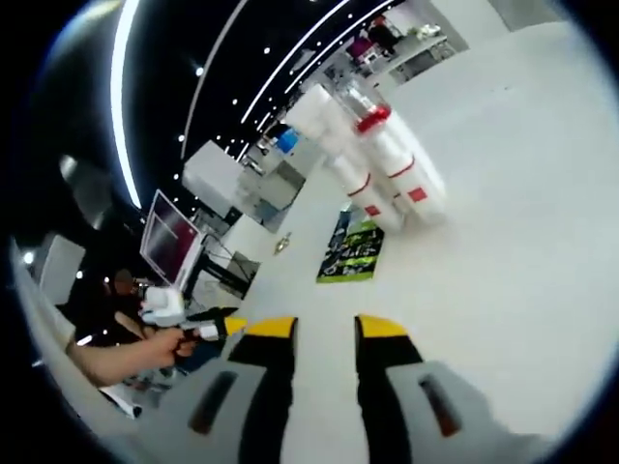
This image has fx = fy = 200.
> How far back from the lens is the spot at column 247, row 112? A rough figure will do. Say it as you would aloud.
four hundred fifty-six centimetres
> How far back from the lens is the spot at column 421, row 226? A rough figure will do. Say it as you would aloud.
twenty-one centimetres
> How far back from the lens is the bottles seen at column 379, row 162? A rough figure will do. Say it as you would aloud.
seventeen centimetres
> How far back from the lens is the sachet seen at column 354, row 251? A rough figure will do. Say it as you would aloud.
twenty-eight centimetres
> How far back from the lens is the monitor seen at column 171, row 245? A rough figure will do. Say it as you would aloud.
fifty-eight centimetres
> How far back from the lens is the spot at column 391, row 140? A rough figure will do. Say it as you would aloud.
fifteen centimetres
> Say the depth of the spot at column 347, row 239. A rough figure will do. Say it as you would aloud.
thirty-one centimetres
